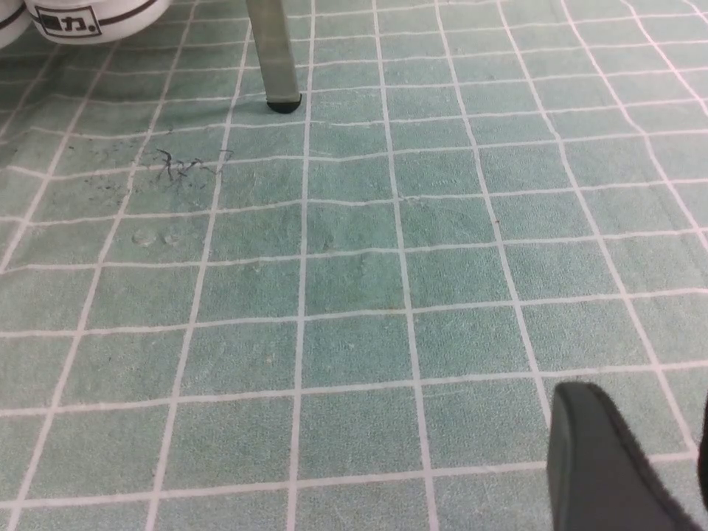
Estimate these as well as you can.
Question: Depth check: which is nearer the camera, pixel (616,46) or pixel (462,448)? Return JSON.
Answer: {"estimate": "pixel (462,448)"}

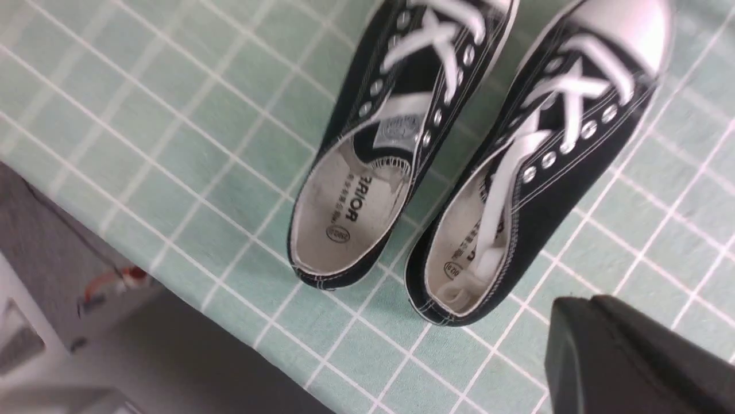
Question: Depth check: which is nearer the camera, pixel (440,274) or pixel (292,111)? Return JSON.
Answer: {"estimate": "pixel (440,274)"}

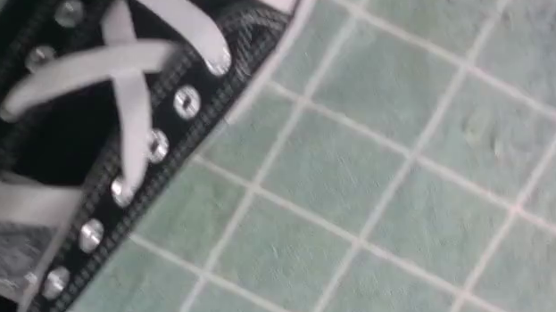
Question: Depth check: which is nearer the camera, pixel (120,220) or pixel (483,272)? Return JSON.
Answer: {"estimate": "pixel (120,220)"}

